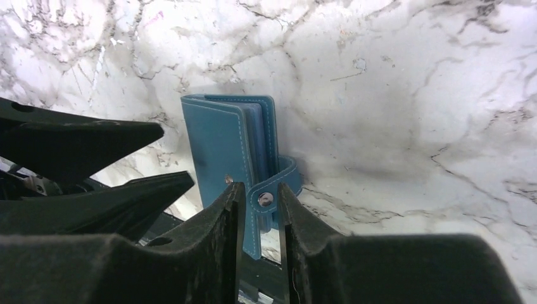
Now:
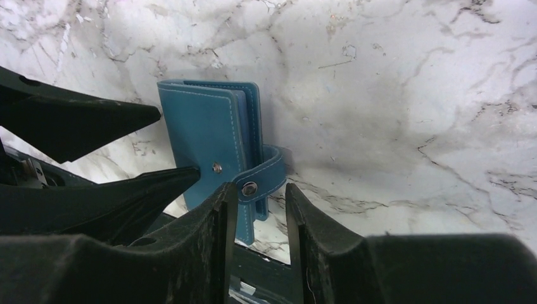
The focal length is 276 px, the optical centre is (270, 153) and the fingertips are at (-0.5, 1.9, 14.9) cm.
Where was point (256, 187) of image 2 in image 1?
[272, 198]
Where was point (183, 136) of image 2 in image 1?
[203, 147]
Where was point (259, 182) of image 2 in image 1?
[274, 190]
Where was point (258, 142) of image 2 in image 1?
[273, 153]
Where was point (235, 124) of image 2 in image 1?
[243, 139]
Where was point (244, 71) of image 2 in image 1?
[260, 85]
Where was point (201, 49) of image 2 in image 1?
[220, 66]
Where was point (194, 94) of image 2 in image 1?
[209, 109]
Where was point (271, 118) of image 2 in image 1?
[287, 129]
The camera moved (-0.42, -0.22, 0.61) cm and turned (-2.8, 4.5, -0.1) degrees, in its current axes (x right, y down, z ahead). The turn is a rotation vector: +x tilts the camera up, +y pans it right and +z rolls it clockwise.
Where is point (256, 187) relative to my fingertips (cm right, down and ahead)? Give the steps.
Same point in image 1: (272, 198)
Lens distortion: small
With the camera's turn undone = (272, 198) rotated by (2.8, -4.5, 0.1) degrees = (250, 184)
Shift in x = 250 - 256 = -6 px, too small to triangulate
Estimated depth ≈ 15.6 cm
Right of the camera = (x - centre x) × depth / focal length = (256 - 270) × 15.6 / 276 = -0.8 cm
Down from the camera = (y - centre y) × depth / focal length = (187 - 153) × 15.6 / 276 = 1.9 cm
From the fingertips = (right, down, depth) - fingertips = (-0.8, 1.9, 15.6) - (-0.5, 1.9, 14.9) = (-0.3, 0.0, 0.7) cm
Is that point where the fingertips would close? yes
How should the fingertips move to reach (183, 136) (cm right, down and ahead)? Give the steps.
Same point in image 1: (203, 147)
Lens distortion: small
With the camera's turn undone = (203, 147) rotated by (2.8, -4.5, 0.1) degrees = (179, 133)
Shift in x = 179 - 183 = -4 px, too small to triangulate
Estimated depth ≈ 18.4 cm
Right of the camera = (x - centre x) × depth / focal length = (183 - 270) × 18.4 / 276 = -5.8 cm
Down from the camera = (y - centre y) × depth / focal length = (136 - 153) × 18.4 / 276 = -1.1 cm
From the fingertips = (right, down, depth) - fingertips = (-5.8, -1.1, 18.4) - (-0.5, 1.9, 14.9) = (-5.3, -3.0, 3.5) cm
Is that point where the fingertips would close? no
